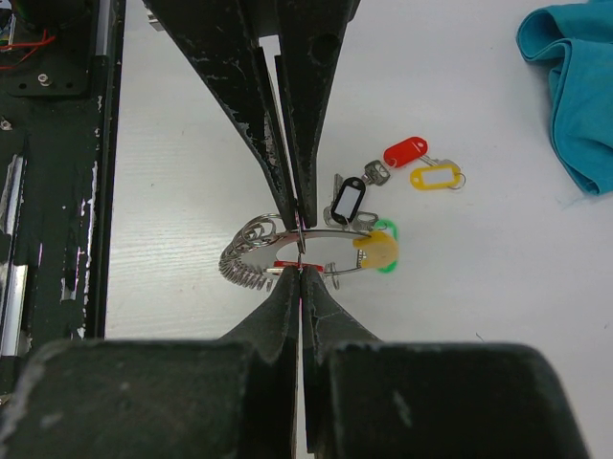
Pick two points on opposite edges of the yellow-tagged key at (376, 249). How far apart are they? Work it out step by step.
Real span ≈ 1.7 cm
Opposite edges: (365, 254), (395, 242)
Span in pixels = √((395 - 365)² + (254 - 242)²) = 32 px
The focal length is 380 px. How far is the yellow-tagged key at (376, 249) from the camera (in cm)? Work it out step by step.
Depth = focal length · real span / span in pixels = 380 · 1.7 / 32 = 20.2 cm
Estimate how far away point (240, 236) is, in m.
0.17
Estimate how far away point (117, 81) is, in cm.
35.7
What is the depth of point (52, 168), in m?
0.32
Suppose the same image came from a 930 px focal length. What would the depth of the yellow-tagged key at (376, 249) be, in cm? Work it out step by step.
Depth = focal length · real span / span in pixels = 930 · 1.7 / 32 = 49.4 cm
